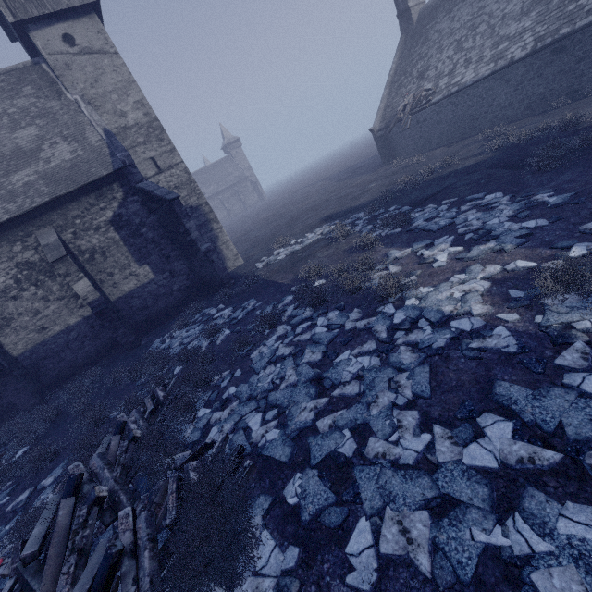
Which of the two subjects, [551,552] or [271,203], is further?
[271,203]

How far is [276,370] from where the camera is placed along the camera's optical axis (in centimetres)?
642

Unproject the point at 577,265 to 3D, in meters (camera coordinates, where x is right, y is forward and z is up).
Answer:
(4.39, 4.62, 0.48)

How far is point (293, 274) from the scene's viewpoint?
11.9 m

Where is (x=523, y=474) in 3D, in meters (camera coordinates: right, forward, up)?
(2.24, 2.92, -1.76)

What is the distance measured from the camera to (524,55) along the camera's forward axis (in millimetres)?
14883

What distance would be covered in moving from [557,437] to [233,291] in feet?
38.5

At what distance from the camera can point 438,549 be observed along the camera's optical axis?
8.86 feet

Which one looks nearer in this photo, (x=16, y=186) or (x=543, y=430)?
(x=543, y=430)

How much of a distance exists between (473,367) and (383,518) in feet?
7.70

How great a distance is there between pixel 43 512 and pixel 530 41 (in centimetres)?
2506

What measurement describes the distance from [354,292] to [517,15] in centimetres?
1956

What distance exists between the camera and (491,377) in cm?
396

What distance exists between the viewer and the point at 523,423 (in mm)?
3303

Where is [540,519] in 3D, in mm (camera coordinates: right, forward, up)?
(2084, 2521, -1903)

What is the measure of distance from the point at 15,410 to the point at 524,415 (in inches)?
707

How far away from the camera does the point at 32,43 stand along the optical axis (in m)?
14.0

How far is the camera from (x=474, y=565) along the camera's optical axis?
249cm

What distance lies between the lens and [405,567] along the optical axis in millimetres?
2738

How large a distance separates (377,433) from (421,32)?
97.0 ft

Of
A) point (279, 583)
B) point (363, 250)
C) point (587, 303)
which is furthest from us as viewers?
point (363, 250)

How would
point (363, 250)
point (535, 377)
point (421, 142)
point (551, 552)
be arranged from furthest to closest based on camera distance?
point (421, 142), point (363, 250), point (535, 377), point (551, 552)

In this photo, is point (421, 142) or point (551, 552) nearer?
point (551, 552)
